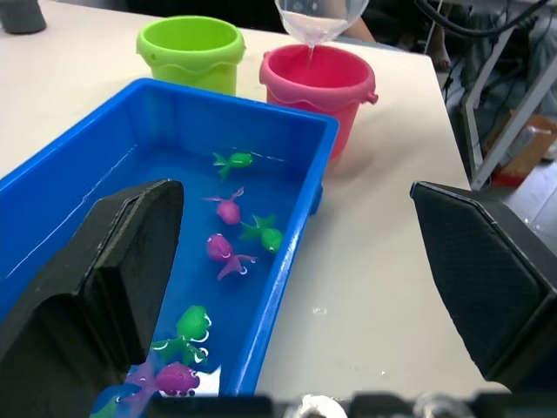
> need distance the surface at (68, 145) to the surface at (489, 372)
Roughly 28.6 cm in a straight line.
> Quick one: depth of the surface at (196, 53)?
35.5 cm from the camera.
> Depth to the surface at (320, 372), please.
Approximately 22.5 cm.
